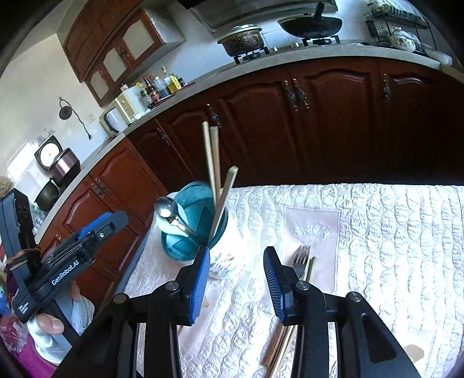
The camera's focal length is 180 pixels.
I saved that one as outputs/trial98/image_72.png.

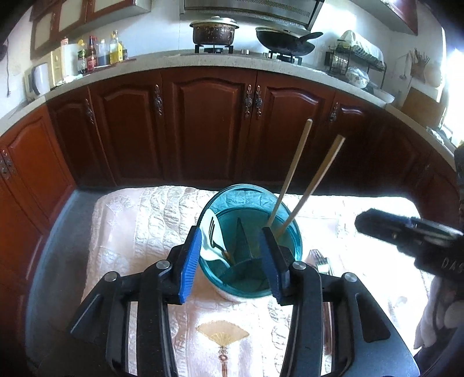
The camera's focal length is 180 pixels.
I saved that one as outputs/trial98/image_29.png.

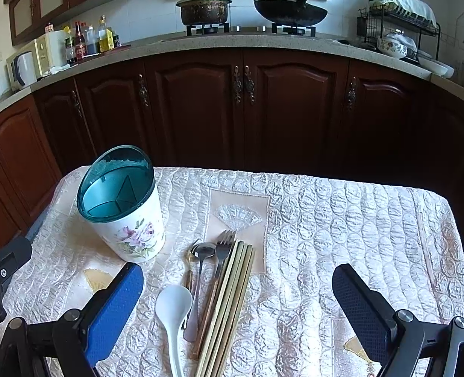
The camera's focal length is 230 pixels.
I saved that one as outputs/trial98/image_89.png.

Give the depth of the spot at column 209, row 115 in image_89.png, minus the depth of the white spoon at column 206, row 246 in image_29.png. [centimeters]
74.1 cm
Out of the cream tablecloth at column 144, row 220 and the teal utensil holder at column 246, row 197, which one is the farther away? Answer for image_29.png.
The cream tablecloth
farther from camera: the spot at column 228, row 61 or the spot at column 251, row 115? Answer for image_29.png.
The spot at column 251, row 115
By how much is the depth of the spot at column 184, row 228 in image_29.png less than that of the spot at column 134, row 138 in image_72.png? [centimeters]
82.6 cm
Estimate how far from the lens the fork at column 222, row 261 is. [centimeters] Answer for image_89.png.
31.8 cm
